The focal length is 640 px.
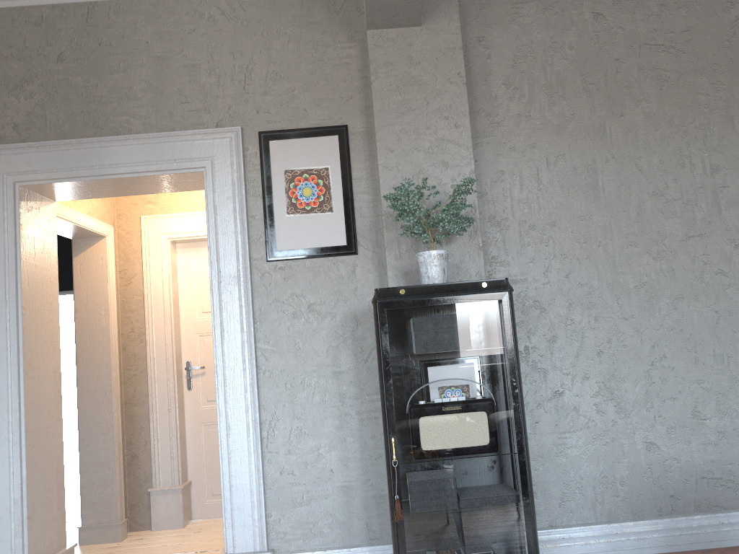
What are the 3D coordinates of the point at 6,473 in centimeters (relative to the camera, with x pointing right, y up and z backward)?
(-187, -94, -307)

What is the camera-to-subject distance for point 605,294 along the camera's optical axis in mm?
3227

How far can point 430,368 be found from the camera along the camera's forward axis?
2557 mm

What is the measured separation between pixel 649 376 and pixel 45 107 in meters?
3.35

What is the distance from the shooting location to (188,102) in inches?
130

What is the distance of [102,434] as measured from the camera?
4.62 m

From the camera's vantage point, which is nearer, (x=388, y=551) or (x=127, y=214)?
(x=388, y=551)

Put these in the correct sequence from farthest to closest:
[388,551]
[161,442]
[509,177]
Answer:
[161,442] → [509,177] → [388,551]

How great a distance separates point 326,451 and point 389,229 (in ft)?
3.70

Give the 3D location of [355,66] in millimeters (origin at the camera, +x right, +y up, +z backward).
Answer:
(-217, 1096, -3330)

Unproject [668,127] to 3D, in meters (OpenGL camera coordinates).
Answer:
(1.41, 0.78, -3.32)

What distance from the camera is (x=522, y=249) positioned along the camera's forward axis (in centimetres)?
324

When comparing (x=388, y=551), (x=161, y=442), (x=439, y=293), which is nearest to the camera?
(x=439, y=293)

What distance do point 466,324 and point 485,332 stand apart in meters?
0.08

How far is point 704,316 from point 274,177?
7.50 ft

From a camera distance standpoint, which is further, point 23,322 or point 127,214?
point 127,214

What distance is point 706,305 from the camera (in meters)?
3.23

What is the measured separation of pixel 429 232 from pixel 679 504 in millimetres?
1837

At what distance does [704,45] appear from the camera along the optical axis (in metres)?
3.37

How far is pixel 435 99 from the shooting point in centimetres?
311

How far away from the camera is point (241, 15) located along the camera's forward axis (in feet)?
11.0

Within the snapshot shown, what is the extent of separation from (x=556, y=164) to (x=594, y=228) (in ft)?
1.25

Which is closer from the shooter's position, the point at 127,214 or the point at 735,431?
the point at 735,431
